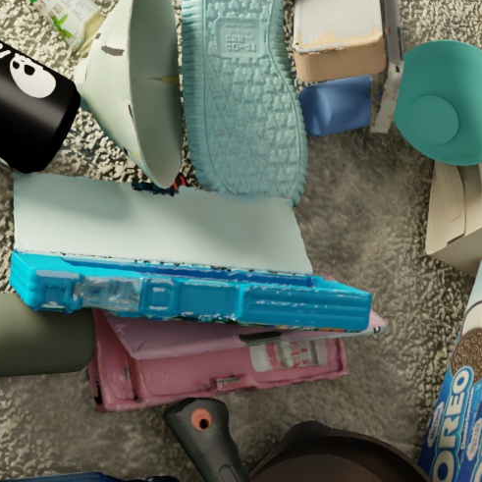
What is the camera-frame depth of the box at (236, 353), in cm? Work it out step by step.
Opposite edges: (94, 323), (386, 327)
Actual size across the line of sight ~ 22.9 cm
Size in pixels = sqrt((386 - 94)**2 + (327 - 323)**2) = 292 px
Focal length ~ 900 px
Depth = focal length * actual size / size in pixels = 900 * 22.9 / 292 = 70.6 cm
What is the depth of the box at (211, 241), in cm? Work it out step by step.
Opposite edges: (10, 268), (371, 296)
Actual size across the line of sight ~ 27.0 cm
Size in pixels = sqrt((371 - 10)**2 + (296 - 268)**2) = 362 px
Depth = focal length * actual size / size in pixels = 900 * 27.0 / 362 = 67.1 cm
